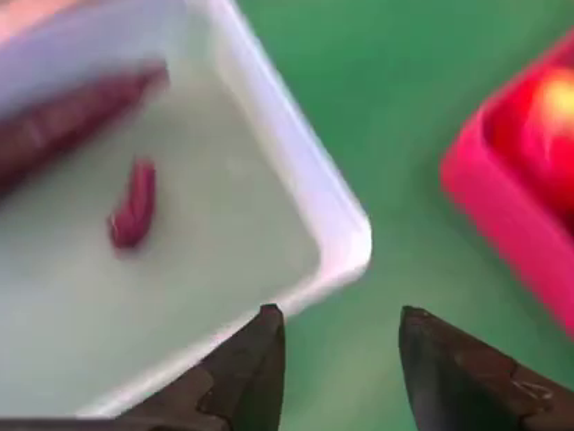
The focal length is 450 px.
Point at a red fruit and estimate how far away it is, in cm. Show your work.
Position in the image: (129, 220)
Edges: (117, 248), (154, 168)
Apparent size = sqrt((154 - 117)^2 + (248 - 168)^2) = 88 px
Actual size ≈ 5.3 cm
Distance from the camera = focal length * actual size / apparent size = 450 * 5.3 / 88 = 27.1 cm
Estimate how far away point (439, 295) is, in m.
0.296
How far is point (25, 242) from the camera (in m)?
0.263
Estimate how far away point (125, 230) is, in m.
0.263
